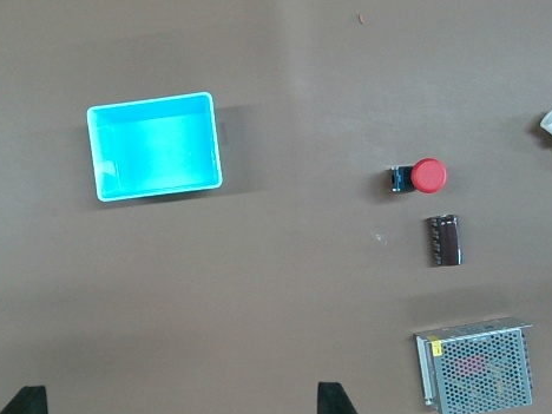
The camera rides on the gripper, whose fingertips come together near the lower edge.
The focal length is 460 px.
> In gripper-forward terms, how far away is the red button at (428, 172) from the tips, in mm? Tell me briefly.
343 mm more.
> For a straight-on approach to the red button at (428, 172), what lateral and vertical repositioning does the gripper need first, in mm? Answer in a sentence.
Slide 245 mm to the right and 87 mm up.
